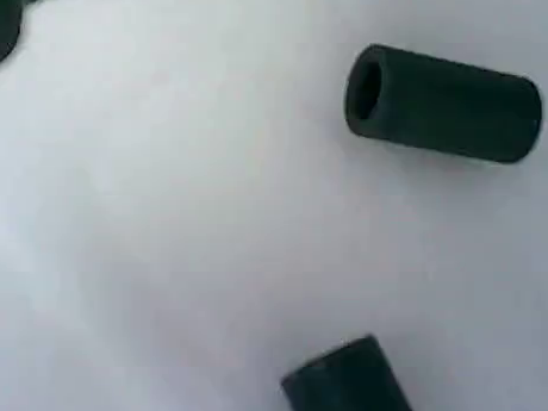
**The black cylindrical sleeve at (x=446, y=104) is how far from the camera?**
109 mm

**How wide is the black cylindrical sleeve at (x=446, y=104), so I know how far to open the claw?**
19 mm

